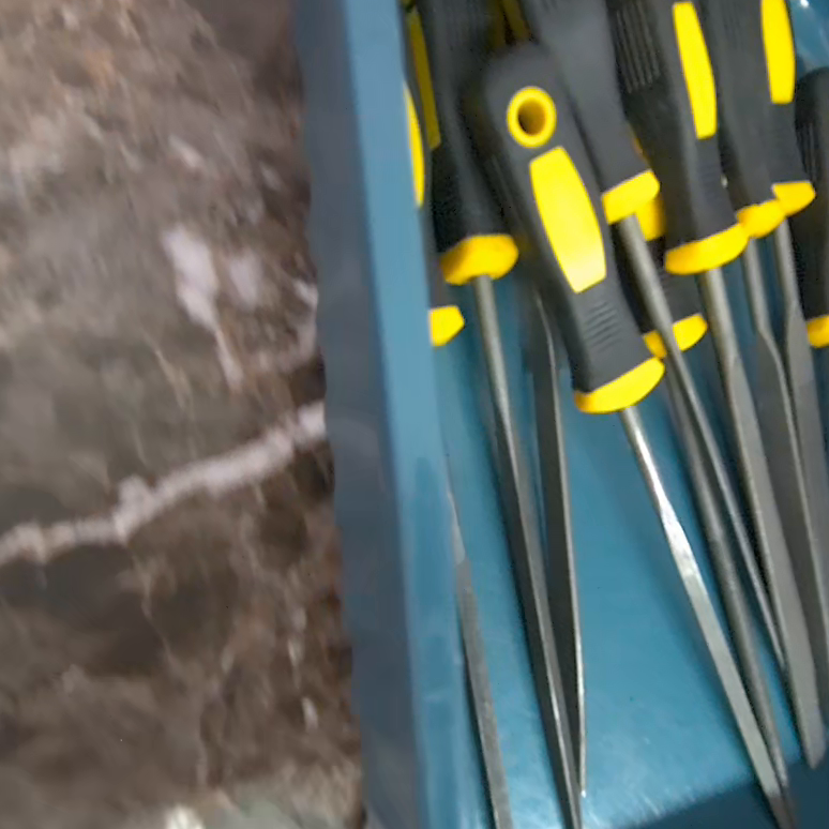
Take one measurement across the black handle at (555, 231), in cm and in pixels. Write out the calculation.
Actual size ≈ 1.5 cm
Edge pixels: (518, 245), (599, 216)
Size in the image = √((599 − 518)² + (245 − 216)²) = 86 px
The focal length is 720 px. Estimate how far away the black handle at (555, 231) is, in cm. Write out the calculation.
Distance = focal length × actual size ÷ size in the image = 720 × 1.5 ÷ 86 = 12.6 cm
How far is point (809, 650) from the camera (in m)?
0.172
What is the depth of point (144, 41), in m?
0.130
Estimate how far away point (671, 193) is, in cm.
14.0
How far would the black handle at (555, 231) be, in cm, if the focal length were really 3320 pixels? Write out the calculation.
Distance = focal length × actual size ÷ size in the image = 3320 × 1.5 ÷ 86 = 57.9 cm
